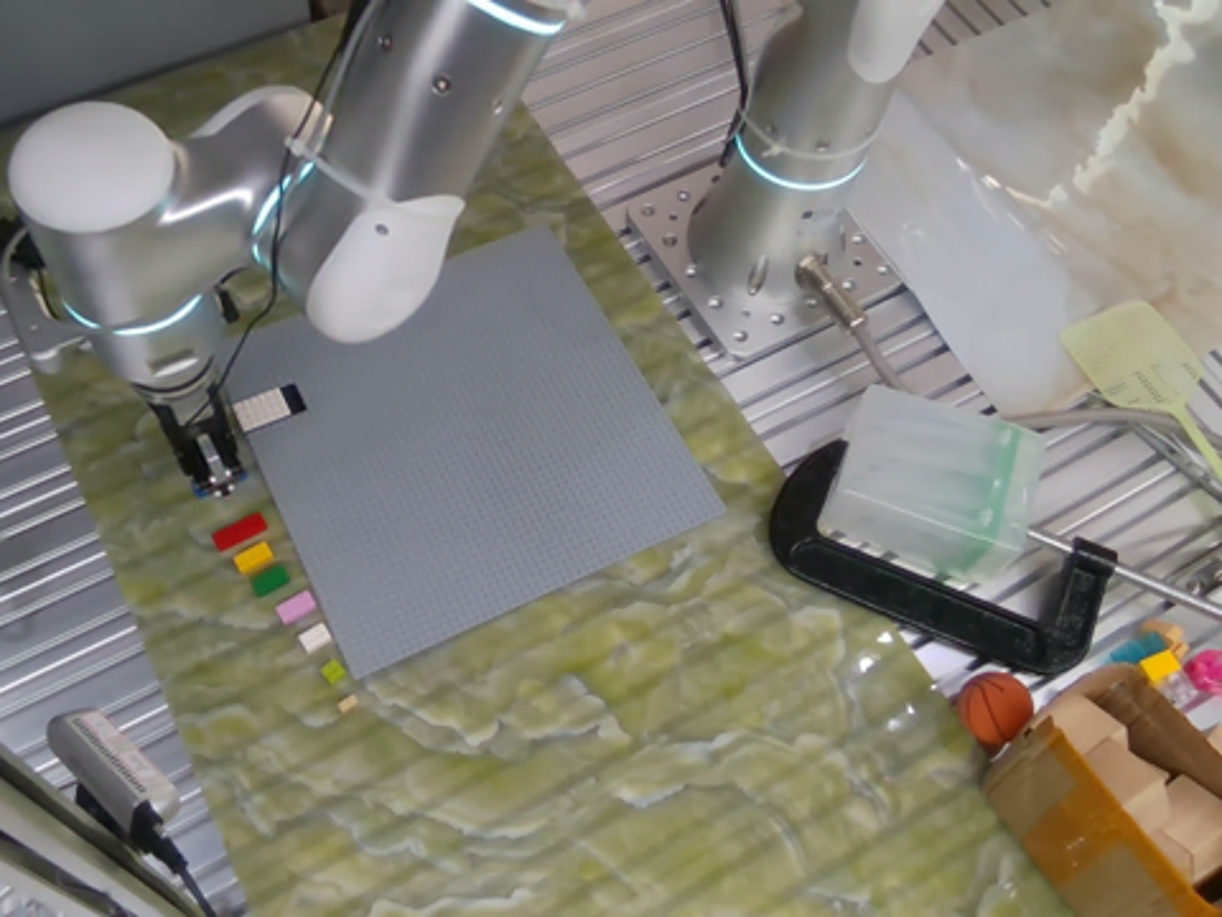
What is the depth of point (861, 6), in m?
0.89
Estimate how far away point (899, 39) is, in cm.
92.7
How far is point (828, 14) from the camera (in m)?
0.92
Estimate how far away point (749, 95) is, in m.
1.05
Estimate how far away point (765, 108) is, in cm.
103.2
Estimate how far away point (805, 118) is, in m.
1.01
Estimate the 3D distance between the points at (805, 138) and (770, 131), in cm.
3.3
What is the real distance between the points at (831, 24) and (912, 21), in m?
0.06
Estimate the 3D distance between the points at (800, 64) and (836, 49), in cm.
4.1
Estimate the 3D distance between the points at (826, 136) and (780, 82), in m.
0.06
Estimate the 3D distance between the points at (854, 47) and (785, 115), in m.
0.10
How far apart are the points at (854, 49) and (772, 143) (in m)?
0.14
